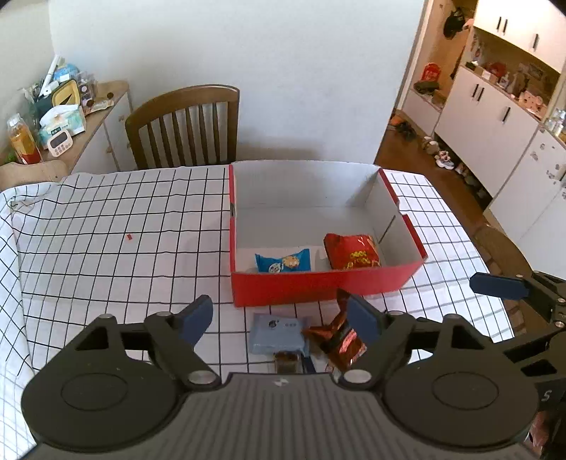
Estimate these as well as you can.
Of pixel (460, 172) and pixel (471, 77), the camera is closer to pixel (471, 77).
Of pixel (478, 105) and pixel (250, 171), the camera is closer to pixel (250, 171).
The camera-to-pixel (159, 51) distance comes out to 0.79 metres.
